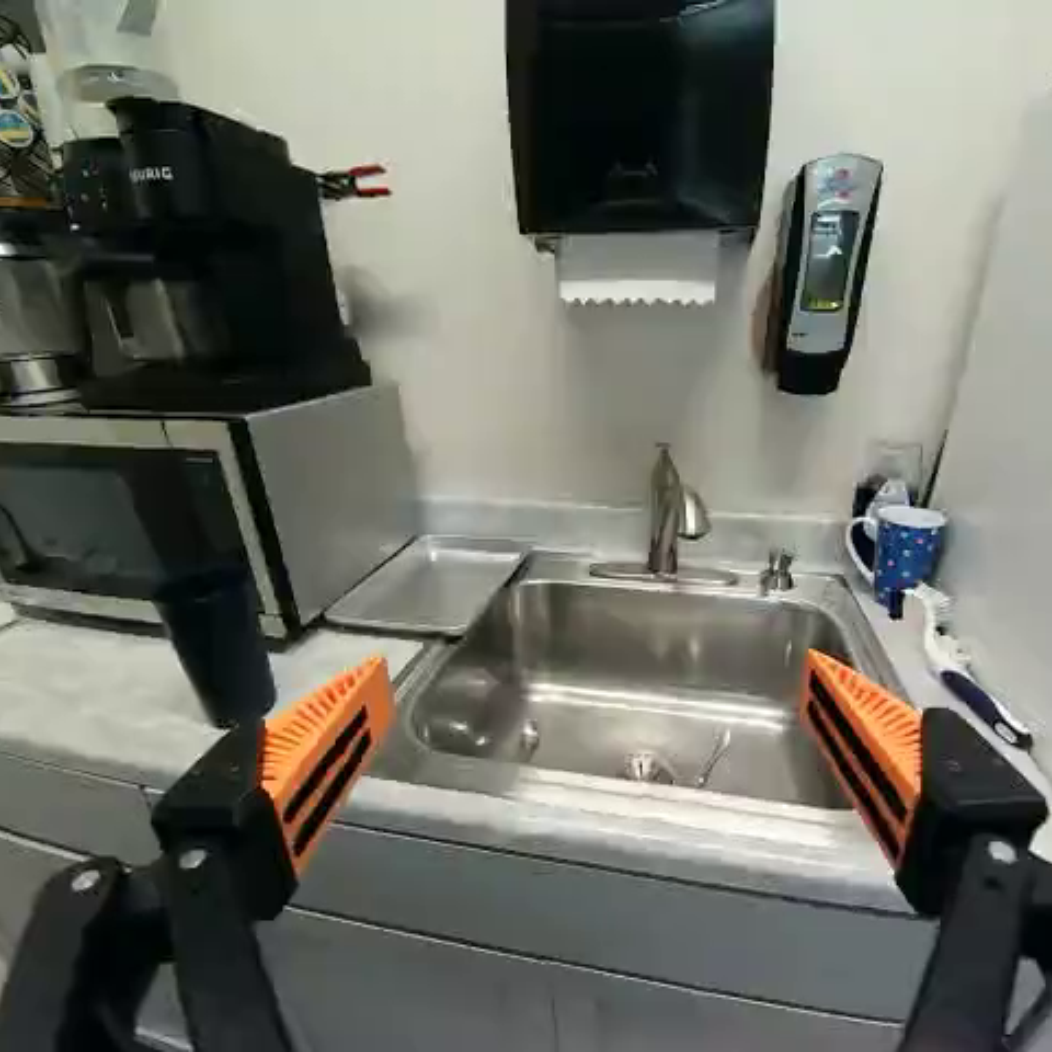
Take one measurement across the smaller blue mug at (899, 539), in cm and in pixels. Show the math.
Actual size ≈ 12.1 cm
Endpoints: (880, 509), (924, 579)
Size in the image = √((924 − 880)² + (579 − 509)²) = 83 px
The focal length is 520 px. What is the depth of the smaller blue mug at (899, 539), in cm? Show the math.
Distance from the camera = focal length × actual size ÷ size in the image = 520 × 12.1 ÷ 83 = 75.8 cm
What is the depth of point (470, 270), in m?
0.883
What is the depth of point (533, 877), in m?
0.498
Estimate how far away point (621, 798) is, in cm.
50.0
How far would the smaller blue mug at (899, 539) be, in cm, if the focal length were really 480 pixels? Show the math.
Distance from the camera = focal length × actual size ÷ size in the image = 480 × 12.1 ÷ 83 = 70.0 cm
